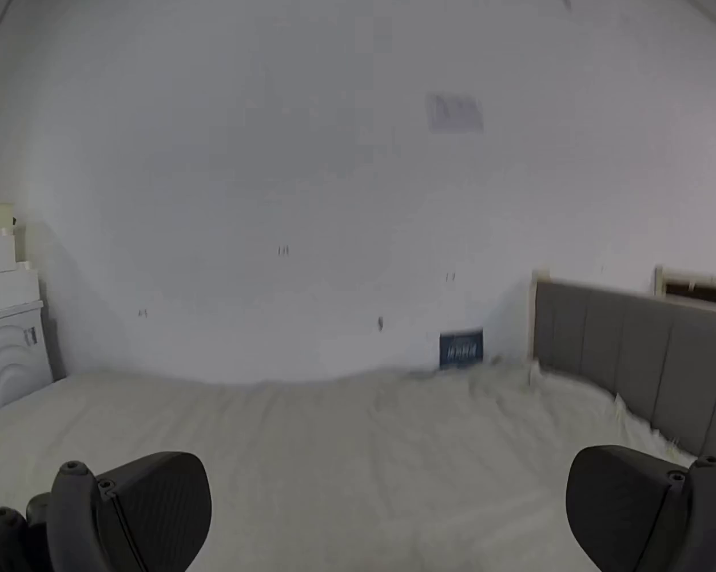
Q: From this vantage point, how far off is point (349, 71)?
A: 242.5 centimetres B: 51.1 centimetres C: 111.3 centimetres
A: C
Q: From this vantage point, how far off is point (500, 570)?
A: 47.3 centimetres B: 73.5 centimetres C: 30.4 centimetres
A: C
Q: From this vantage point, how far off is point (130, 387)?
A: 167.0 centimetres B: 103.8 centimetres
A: B
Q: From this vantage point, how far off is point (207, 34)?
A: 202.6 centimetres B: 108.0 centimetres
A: B
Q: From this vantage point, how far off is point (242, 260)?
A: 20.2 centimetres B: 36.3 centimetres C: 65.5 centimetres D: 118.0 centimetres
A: D
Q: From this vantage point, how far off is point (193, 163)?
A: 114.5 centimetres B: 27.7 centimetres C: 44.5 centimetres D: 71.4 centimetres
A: A
